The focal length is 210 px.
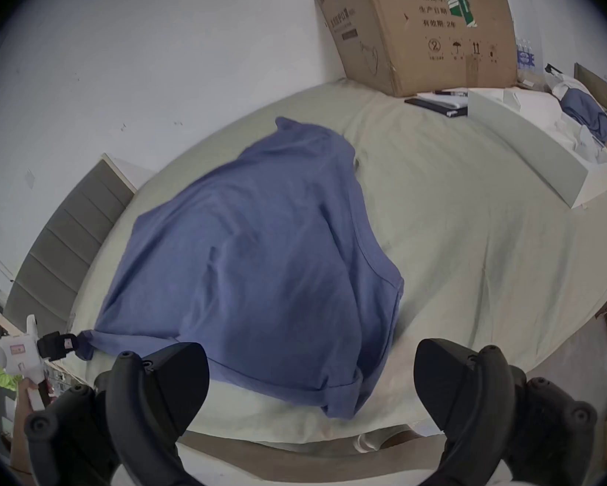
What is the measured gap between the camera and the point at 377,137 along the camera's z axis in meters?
0.327

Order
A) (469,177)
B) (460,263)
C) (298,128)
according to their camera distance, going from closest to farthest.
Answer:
(460,263) → (469,177) → (298,128)

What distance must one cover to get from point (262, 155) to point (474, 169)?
0.377m

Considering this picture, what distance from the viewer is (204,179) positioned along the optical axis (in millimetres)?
441

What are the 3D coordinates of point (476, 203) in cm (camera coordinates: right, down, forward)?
(19.1, -4.5, 18.0)

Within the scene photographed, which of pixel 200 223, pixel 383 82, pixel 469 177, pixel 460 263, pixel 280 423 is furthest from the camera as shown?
pixel 383 82

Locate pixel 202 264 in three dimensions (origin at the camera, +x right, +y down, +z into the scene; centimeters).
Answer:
(-14.1, 3.0, 27.1)

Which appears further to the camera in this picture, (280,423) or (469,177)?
(469,177)

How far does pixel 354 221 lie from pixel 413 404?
18.0 cm

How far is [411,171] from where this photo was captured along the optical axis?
24.5cm

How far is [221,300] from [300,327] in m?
0.101

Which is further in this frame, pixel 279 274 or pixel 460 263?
pixel 279 274

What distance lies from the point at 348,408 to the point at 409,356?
59 mm

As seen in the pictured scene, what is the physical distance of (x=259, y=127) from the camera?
0.628 m

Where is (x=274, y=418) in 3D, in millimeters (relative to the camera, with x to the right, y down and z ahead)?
(-25, 145, 133)

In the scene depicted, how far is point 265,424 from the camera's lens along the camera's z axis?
0.132 metres

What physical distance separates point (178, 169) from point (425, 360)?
0.976m

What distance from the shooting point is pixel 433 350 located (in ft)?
0.239

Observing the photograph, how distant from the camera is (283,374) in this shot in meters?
0.144

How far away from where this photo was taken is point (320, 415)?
0.413 ft

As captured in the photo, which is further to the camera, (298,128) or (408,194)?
(298,128)

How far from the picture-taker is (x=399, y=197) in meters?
0.225

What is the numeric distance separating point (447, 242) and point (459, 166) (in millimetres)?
134
